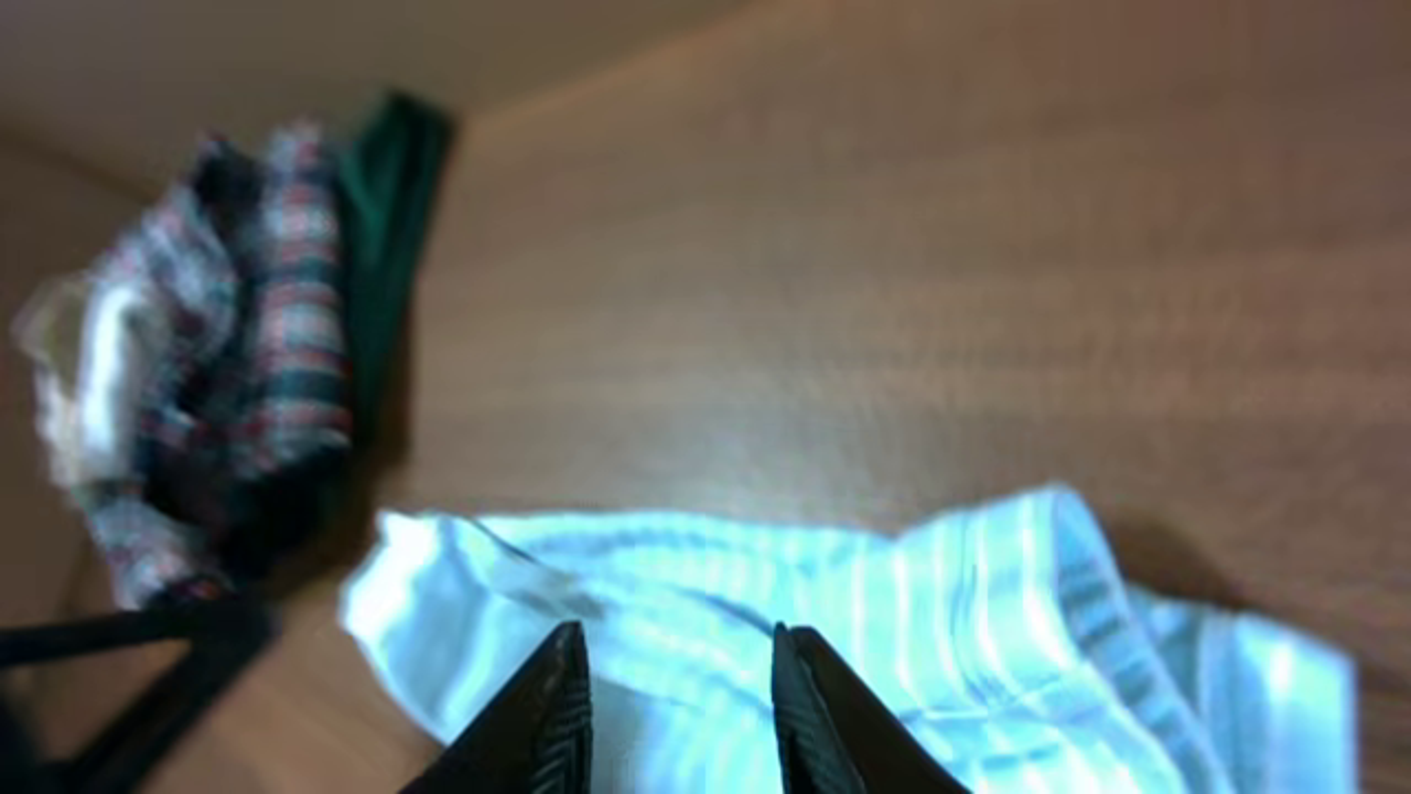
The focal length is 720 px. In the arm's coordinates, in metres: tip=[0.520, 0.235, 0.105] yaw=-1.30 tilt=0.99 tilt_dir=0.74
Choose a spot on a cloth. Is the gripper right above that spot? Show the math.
Cloth: at (1070, 682)
Where the gripper would land: (942, 680)
Offset right in the picture ≈ 0.030 m
Offset up in the picture ≈ -0.002 m
Picture right, in the arm's axes = (cos(yaw), sin(yaw)) = (cos(-1.30), sin(-1.30)) = (0.267, -0.964)
Picture up, in the arm's axes = (-sin(yaw), cos(yaw)) = (0.964, 0.267)
Move = offset right × picture right + offset up × picture up = 0.030 × (0.267, -0.964) + (-0.002) × (0.964, 0.267) = (0.006, -0.029) m
Target = tip + move = (0.520, 0.235) + (0.006, -0.029) = (0.526, 0.206) m
Length of the move = √(0.006² + (-0.029)²) = 0.030 m
Lined up (within 0.02 m)? 0.030 ≥ 0.02, so no
